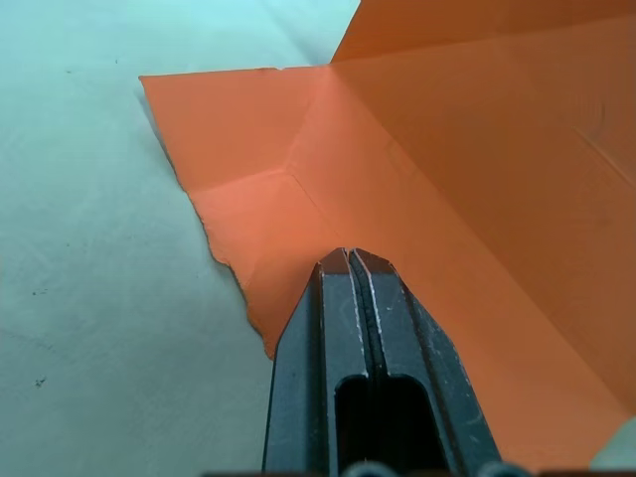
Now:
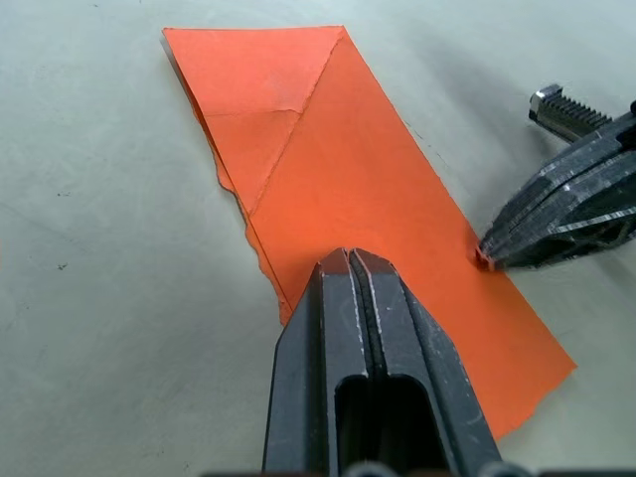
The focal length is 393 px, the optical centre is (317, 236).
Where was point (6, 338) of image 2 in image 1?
out of view
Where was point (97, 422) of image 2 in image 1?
out of view
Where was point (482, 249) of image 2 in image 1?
moved
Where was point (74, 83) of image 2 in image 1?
[47, 161]
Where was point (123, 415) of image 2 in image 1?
out of view
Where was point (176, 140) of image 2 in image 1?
[162, 212]
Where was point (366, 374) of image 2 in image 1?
on the gripper
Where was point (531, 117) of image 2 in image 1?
moved
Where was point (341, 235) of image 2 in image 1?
hidden
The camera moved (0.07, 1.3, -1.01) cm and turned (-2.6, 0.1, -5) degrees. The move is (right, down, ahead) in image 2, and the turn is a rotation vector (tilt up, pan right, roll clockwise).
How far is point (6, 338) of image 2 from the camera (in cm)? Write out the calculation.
Match in image 1: out of view, so can't triangulate
Estimated depth ≈ 7.4 cm
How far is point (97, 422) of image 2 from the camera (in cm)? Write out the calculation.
Match in image 1: out of view, so can't triangulate
Estimated depth ≈ 7.2 cm
